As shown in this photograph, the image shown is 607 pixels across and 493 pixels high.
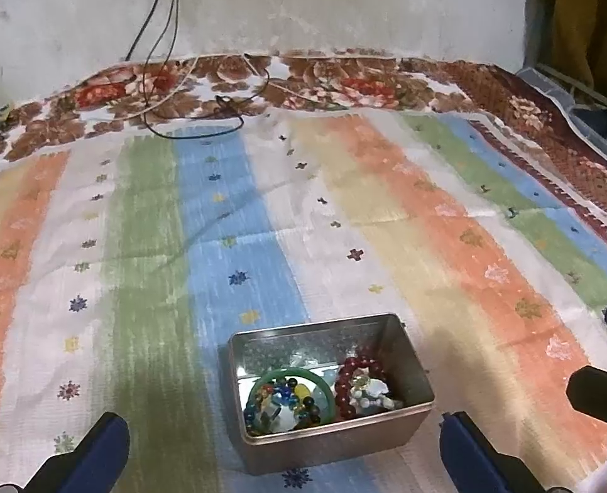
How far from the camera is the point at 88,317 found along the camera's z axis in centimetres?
36.0

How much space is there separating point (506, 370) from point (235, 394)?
0.28 metres

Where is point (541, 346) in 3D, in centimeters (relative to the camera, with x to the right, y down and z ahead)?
(27.6, 10.2, 37.2)

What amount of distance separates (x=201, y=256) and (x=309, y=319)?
0.15m

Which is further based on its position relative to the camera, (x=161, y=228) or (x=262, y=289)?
(x=161, y=228)

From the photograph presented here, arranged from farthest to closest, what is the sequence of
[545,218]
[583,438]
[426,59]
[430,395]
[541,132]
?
[426,59], [541,132], [545,218], [583,438], [430,395]

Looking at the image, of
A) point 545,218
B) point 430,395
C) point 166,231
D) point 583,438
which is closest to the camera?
point 430,395

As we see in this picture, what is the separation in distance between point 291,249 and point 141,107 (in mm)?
598

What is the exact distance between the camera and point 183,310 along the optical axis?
0.38 m

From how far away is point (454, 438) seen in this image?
3.70 inches

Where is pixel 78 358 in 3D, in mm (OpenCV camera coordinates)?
(-219, 102, 318)

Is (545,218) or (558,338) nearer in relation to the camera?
(558,338)

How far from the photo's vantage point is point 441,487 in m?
0.24

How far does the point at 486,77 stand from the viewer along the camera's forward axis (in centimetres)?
106.6

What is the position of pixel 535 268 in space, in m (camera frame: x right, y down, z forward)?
(0.332, 0.019, 0.484)

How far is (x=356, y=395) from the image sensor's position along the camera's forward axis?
1.011 feet

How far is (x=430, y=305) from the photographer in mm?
408

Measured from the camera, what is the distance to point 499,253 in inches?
19.72

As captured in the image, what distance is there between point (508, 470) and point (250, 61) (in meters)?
1.04

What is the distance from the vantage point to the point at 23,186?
0.57 m

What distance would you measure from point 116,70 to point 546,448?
115.5cm

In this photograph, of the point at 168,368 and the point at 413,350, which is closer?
the point at 413,350

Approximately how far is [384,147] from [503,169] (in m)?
0.27
